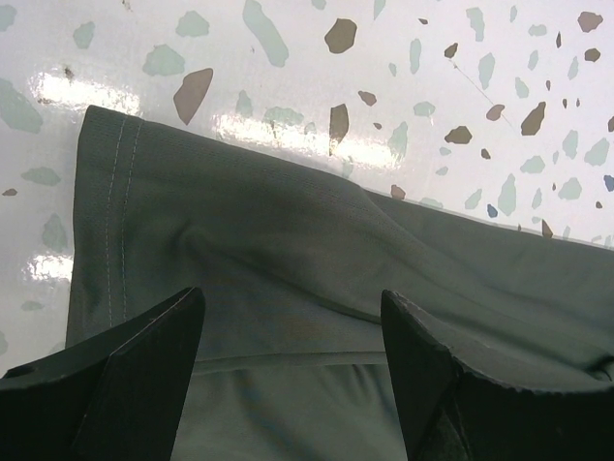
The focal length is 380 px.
**From this vantage point, how far off is pixel (348, 343)?**
219 mm

**Find the depth of pixel (412, 81).**
208 mm

**How far back from pixel (246, 245) is pixel (374, 413) along the optical axis?**
49 mm

**Would pixel (34, 259) be farther from the viewpoint than pixel (385, 292)?**
yes

**What distance is there between pixel (348, 343) and pixel (246, 245)?**
84 mm

**Estimate how far from the lens pixel (251, 429) is.**
217 mm

**distance from pixel (374, 413) to pixel (251, 429)?**
81 mm

